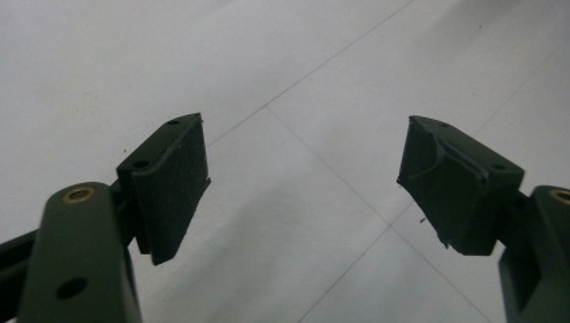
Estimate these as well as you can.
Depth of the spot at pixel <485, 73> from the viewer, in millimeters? ~181 millimeters.
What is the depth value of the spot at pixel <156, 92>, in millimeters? ~172 millimeters.
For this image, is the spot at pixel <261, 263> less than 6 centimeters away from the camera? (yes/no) No.
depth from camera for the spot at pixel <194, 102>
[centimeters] ~16.9 centimeters.
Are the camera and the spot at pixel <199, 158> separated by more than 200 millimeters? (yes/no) No.
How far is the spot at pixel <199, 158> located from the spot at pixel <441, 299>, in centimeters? ~11.7 centimeters.
